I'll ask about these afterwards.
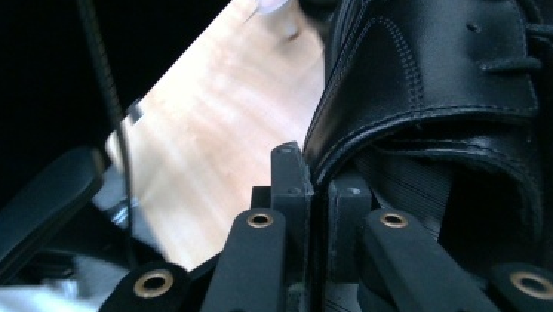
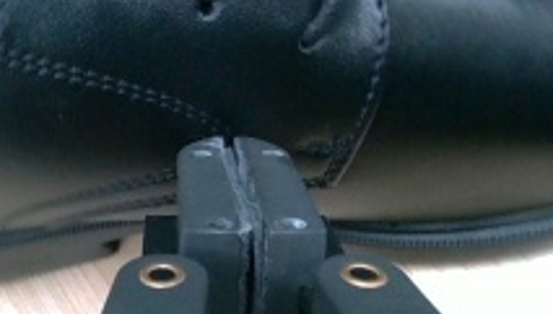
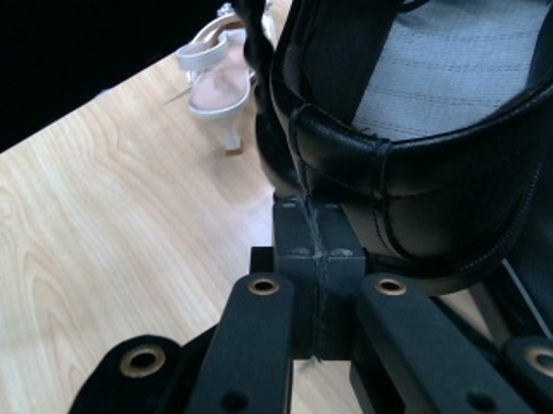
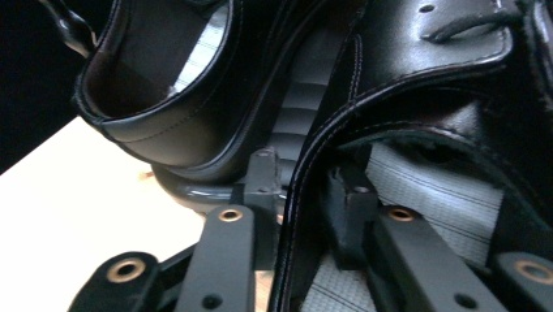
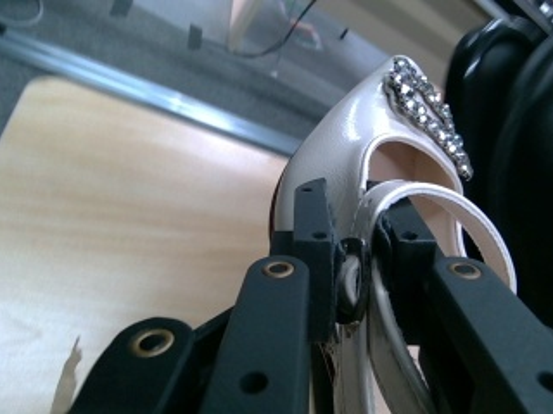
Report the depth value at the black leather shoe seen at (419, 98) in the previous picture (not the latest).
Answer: 3.2 in
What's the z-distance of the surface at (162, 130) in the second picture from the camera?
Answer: 4.0 in
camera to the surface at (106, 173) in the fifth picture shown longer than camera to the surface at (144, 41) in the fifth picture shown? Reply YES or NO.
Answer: NO
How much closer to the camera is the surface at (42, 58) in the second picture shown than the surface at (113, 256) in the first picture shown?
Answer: 16.9 in
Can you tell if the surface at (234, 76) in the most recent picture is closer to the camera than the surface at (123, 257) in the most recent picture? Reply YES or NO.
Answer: NO
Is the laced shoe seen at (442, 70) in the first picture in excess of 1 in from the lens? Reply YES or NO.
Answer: YES
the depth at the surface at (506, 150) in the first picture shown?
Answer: 3.2 in
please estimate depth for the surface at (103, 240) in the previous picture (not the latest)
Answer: 11.6 in
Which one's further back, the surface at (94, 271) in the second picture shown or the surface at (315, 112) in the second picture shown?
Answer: The surface at (94, 271) in the second picture shown
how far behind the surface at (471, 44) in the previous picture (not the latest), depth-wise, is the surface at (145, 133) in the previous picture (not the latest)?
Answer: 1.9 in
